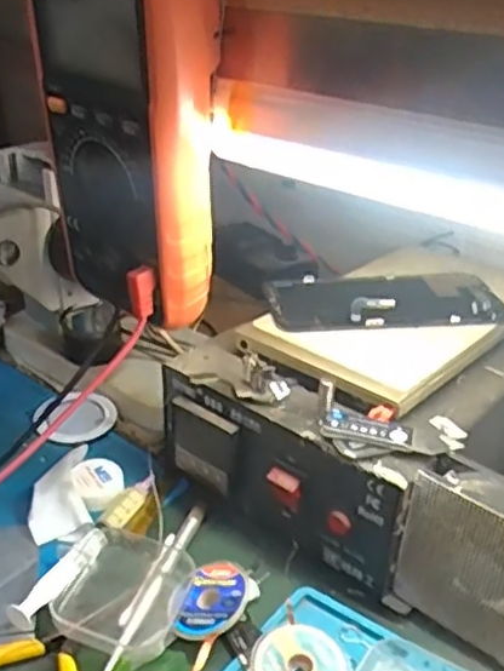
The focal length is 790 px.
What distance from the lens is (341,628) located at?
399 mm

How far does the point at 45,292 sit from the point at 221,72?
216 mm

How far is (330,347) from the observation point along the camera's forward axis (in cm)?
46.1

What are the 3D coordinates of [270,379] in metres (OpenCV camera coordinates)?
(0.010, 0.024, 0.427)

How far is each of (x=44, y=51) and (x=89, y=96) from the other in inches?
1.47

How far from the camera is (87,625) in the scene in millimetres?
386

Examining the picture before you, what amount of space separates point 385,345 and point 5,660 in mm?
263

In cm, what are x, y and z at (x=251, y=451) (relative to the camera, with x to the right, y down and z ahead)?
(0.0, 6.4, 43.4)

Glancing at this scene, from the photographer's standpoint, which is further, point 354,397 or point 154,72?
point 354,397

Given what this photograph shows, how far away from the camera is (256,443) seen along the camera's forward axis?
0.428m

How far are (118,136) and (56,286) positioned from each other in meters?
0.180

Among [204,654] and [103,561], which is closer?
[204,654]

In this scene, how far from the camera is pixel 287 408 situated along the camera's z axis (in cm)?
42.2

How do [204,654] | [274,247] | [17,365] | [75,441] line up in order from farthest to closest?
1. [274,247]
2. [17,365]
3. [75,441]
4. [204,654]

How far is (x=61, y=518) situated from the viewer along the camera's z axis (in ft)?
1.463

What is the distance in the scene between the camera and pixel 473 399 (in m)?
0.439

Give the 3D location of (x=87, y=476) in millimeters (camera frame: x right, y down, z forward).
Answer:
(-101, 87, 477)

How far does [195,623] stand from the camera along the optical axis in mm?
386

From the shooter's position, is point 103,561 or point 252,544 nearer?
point 103,561

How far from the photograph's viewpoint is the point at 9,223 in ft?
1.560

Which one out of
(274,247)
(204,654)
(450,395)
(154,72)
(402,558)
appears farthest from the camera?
(274,247)

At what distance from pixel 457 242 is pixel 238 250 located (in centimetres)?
18.4
